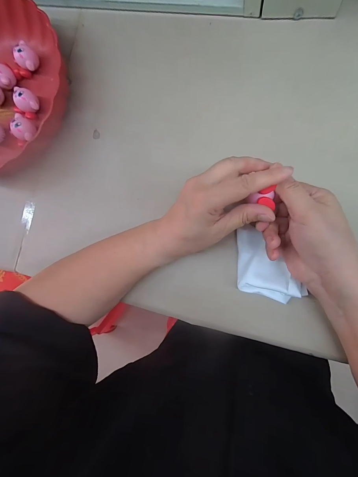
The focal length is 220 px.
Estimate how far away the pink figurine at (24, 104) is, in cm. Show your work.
Endpoints: (26, 88), (26, 117)
Physical span ≈ 4.0 cm
Span in pixels = 117 − 88 = 29 px
Distance = focal length × physical span / span in pixels = 220 × 4.0 / 29 = 30.3 cm
